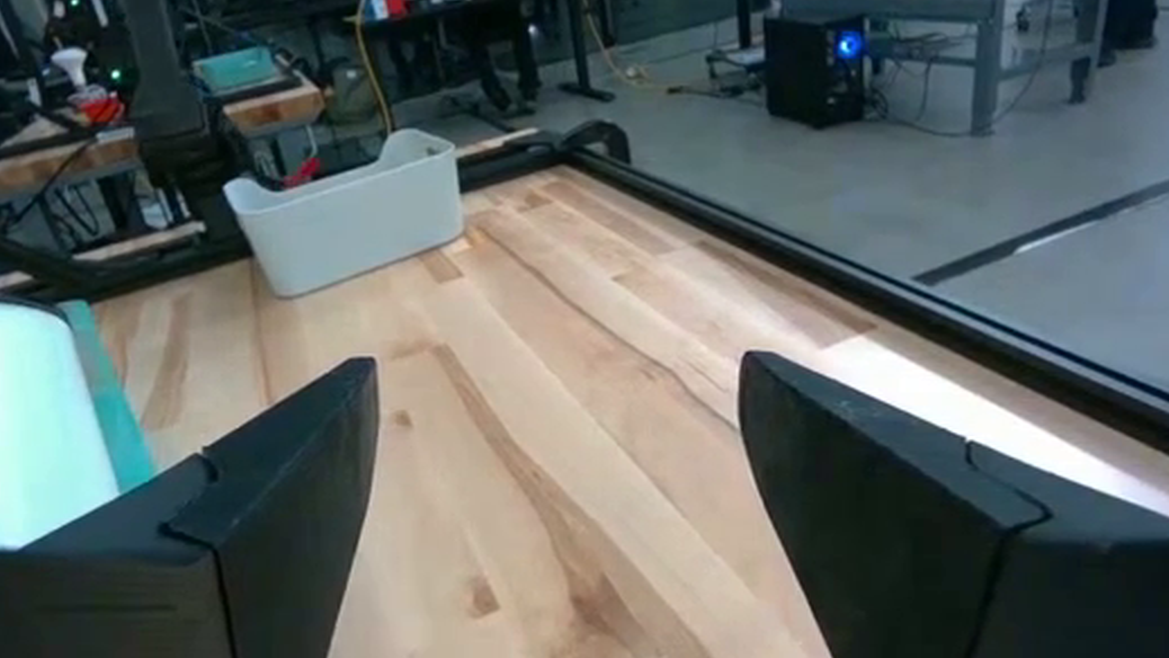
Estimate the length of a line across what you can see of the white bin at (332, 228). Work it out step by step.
Real span ≈ 17.7 cm
Edges: (251, 241), (456, 180)
Apparent span = √((456 − 251)² + (241 − 180)²) = 214 px
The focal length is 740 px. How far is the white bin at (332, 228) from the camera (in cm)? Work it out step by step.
Depth = focal length × real span ÷ apparent span = 740 × 17.7 ÷ 214 = 61.2 cm
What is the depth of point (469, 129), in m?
4.485
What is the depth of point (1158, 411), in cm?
30.6
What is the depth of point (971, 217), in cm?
233.6
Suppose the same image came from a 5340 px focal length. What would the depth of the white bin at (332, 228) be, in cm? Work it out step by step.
Depth = focal length × real span ÷ apparent span = 5340 × 17.7 ÷ 214 = 441.7 cm
